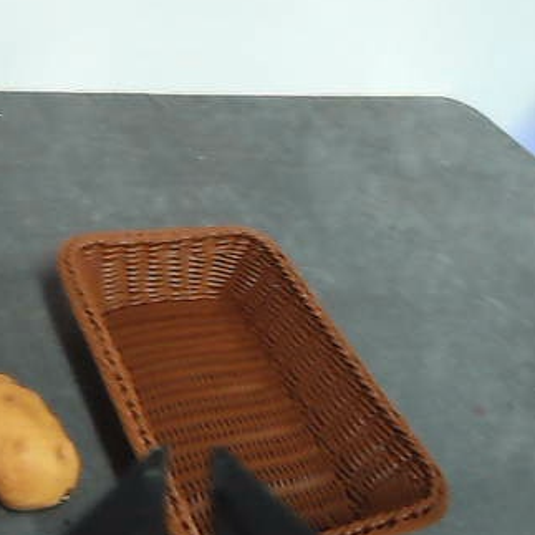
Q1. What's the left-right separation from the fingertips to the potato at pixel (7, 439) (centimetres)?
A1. Probably 10.5 cm to the left.

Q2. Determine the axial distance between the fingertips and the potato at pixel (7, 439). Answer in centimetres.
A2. Roughly 27.0 cm.

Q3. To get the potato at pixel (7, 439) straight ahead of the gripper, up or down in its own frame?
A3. Go down.

